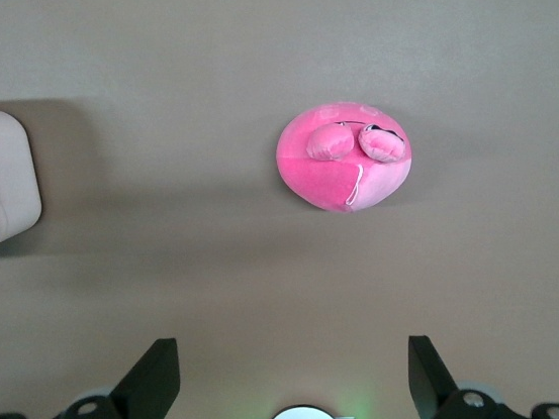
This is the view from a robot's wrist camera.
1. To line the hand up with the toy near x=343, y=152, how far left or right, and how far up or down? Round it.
Right by 2 inches and up by 3 inches
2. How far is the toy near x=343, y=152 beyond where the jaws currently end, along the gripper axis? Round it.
11 inches
